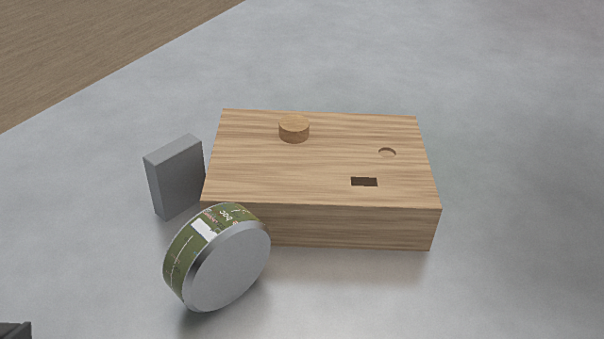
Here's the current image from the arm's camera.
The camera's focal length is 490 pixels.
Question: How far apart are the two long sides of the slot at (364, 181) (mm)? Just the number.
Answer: 12

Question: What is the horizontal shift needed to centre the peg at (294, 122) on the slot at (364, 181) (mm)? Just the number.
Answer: 93

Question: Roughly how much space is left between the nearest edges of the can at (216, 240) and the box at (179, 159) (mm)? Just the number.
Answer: 81

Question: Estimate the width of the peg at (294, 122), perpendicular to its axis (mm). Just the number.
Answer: 30

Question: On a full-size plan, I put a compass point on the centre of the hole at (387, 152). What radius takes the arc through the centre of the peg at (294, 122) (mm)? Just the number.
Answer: 94

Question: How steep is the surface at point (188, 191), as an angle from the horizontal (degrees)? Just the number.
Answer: 90

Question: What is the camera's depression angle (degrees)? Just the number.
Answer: 40

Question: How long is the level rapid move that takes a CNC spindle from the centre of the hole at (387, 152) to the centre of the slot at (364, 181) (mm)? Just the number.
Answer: 51

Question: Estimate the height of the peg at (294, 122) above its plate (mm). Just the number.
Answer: 15

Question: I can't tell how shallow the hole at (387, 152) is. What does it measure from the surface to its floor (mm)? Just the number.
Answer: 4

